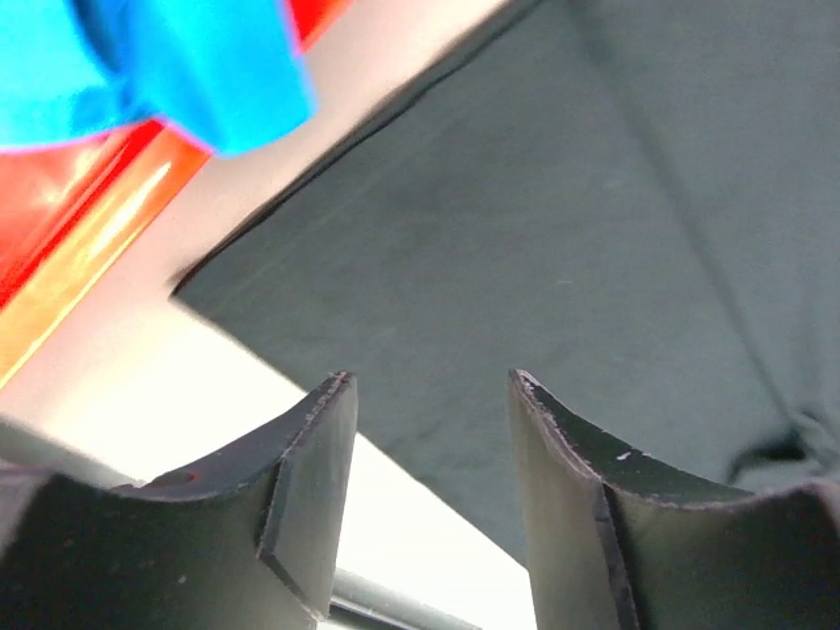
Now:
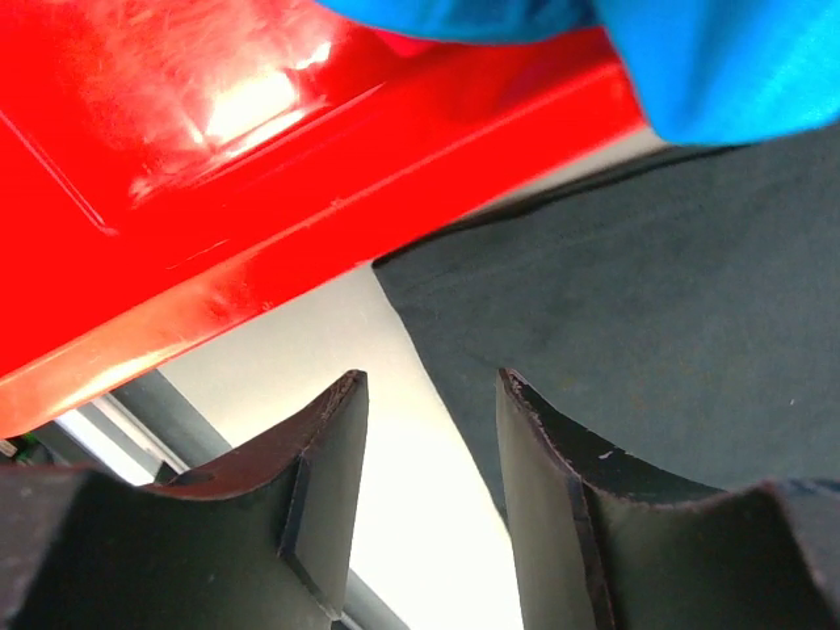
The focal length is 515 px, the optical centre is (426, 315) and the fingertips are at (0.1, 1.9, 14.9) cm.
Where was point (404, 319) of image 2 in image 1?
[220, 326]
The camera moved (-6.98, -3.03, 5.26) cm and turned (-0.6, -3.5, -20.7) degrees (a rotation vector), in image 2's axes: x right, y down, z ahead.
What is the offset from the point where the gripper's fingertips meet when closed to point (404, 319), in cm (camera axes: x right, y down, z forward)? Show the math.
Match in image 1: (220, 326)
Lens distortion: small
Corrected for the turn = (220, 326) rotated by (0.6, 3.5, 20.7) degrees = (265, 254)
Shift in x = 265 - 404 = -139 px
Pixels from centre = 265 - 426 = -161 px
Depth = (focal length * move right - pixels from centre * move ahead) / shift = (515 * (-6.98) - (-161) * 5.26) / (-139) = (-3594.7 - (-846.86)) / (-139) = -2747.84 / (-139) = 19.8 cm
Right of the camera = (x - centre x) * depth / focal length = (404 - 426) * 19.8 / 515 = -0.8 cm
Down from the camera = (y - centre y) * depth / focal length = (319 - 315) * 19.8 / 515 = 0.2 cm
Offset = (right, down, depth) - fingertips = (-0.8, 0.2, 19.8) - (0.1, 1.9, 14.9) = (-0.9, -1.7, 4.9) cm
Would closing now pinch that exact spot? no
